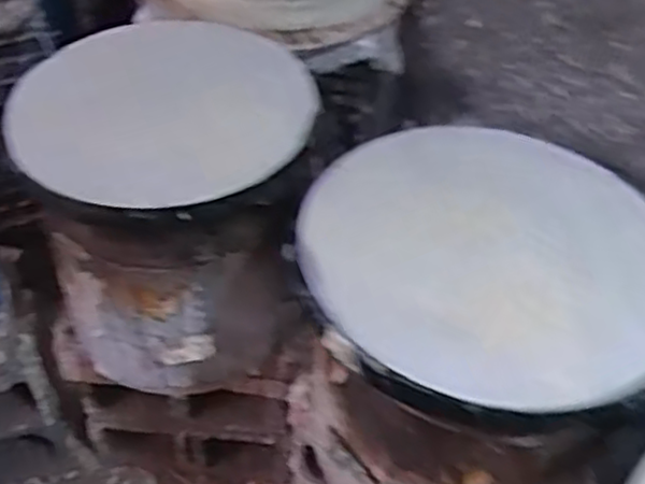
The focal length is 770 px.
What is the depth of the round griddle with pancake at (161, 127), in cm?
97.8
